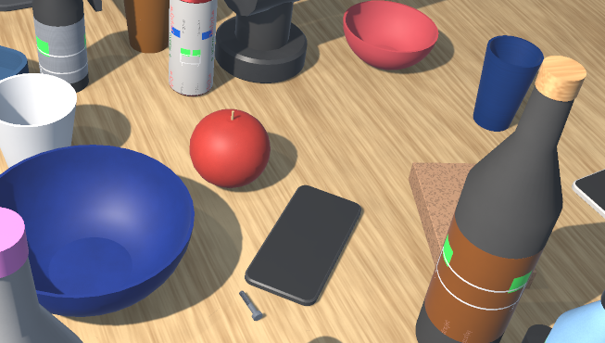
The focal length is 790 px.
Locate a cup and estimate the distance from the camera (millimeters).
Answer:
[31,108], 836 millimeters

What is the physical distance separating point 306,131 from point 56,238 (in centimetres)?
31.6

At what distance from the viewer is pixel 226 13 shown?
1106mm

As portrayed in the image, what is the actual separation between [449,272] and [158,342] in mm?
258

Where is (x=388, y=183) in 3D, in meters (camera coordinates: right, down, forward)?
(0.096, 0.013, 0.881)

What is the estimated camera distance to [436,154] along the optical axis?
0.929m

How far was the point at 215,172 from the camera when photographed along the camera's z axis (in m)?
0.802

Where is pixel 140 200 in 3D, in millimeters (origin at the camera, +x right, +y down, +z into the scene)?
(-157, 28, 773)

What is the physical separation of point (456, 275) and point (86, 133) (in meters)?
0.455

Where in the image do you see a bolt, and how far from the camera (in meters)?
(256,313), 0.713 meters

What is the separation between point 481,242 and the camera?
1.984 ft

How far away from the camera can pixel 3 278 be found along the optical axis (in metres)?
0.370

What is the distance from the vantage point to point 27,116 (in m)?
0.839

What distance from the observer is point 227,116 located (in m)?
0.810

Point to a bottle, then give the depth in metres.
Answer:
(60, 24), 0.867 metres

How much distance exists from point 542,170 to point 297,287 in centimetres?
27.2

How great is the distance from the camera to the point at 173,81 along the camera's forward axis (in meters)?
0.945
